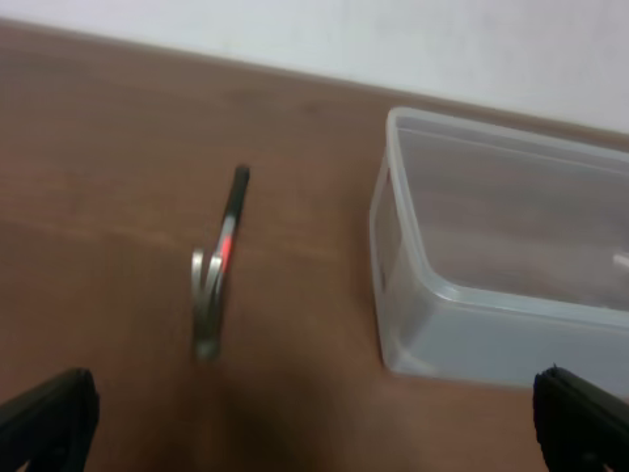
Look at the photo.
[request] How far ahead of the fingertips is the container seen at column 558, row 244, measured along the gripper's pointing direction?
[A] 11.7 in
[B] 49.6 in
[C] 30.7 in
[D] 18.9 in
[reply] [A] 11.7 in
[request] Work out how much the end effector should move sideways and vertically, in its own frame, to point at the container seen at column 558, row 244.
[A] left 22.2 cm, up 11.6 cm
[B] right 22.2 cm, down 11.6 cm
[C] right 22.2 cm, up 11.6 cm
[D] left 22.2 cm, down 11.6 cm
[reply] [B] right 22.2 cm, down 11.6 cm
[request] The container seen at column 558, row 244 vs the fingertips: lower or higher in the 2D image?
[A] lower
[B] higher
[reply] [B] higher
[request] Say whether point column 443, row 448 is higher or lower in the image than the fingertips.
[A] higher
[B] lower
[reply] [B] lower
